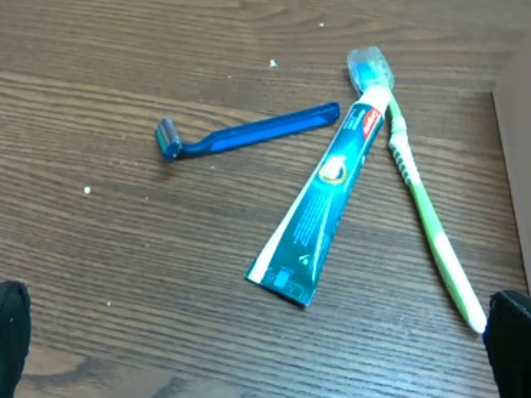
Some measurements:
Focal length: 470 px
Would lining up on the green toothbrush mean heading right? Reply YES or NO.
YES.
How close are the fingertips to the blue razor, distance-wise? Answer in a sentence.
From the end effector fingertips to the blue razor it is 0.190 m.
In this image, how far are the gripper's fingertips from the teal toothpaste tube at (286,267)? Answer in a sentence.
Measured at the fingertips, my distance to the teal toothpaste tube is 0.132 m.
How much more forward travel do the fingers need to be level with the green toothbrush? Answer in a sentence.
Moving straight along its axis, the tool tip reaches the level of the green toothbrush after 0.230 m.
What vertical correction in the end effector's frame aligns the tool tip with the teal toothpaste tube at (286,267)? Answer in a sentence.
The up/down move of the end effector in its own frame that lines it up with the teal toothpaste tube at (286,267) is 0.080 m down.
